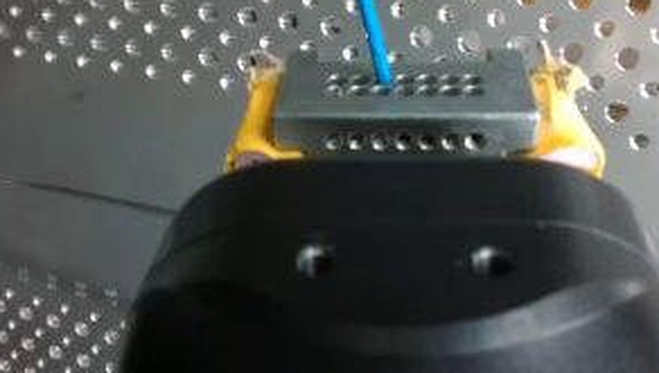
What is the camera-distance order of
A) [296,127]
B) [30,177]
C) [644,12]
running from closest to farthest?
[296,127]
[644,12]
[30,177]

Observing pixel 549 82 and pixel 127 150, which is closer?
pixel 549 82

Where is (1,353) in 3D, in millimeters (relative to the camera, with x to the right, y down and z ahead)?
(-197, 100, 426)

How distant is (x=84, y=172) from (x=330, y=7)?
0.538ft

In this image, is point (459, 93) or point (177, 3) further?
point (177, 3)

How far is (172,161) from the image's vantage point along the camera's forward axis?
0.339 m

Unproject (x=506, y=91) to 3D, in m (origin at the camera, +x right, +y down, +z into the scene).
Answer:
(0.033, -0.017, 0.122)

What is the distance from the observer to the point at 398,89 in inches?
4.96

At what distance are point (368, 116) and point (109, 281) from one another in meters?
0.292

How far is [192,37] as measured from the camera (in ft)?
1.045

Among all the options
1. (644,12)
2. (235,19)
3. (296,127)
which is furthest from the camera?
(235,19)

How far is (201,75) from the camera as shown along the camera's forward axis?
1.049ft

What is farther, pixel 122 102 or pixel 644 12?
pixel 122 102

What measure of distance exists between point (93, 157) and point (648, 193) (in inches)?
10.47

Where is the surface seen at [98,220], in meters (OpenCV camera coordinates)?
(-0.121, 0.018, 0.368)

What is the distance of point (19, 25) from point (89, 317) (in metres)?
0.159

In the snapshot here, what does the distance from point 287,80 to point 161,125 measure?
0.218 metres

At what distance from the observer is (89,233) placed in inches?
14.68

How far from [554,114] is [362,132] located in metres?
0.038

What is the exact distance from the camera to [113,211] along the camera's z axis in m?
0.362

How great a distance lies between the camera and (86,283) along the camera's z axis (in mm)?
383

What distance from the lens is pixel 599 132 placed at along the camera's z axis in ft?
0.837

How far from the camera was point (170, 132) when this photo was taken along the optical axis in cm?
33.5
